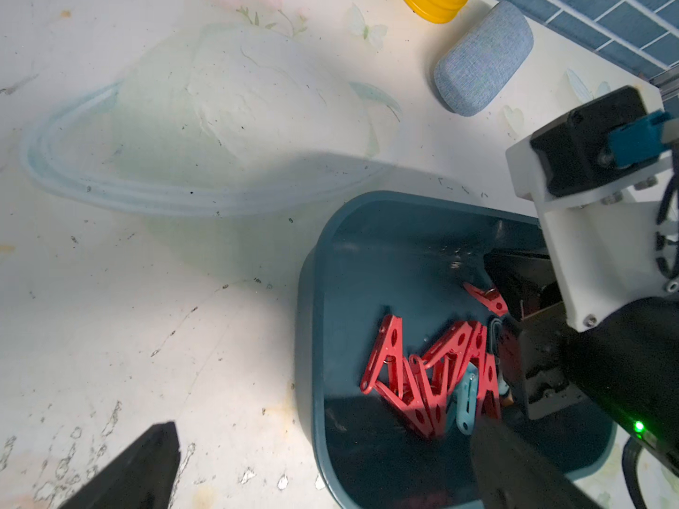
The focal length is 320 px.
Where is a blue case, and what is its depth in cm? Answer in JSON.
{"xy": [476, 68], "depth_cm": 29.4}
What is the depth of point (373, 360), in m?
0.23
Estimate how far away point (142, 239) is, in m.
0.19
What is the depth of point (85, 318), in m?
0.17
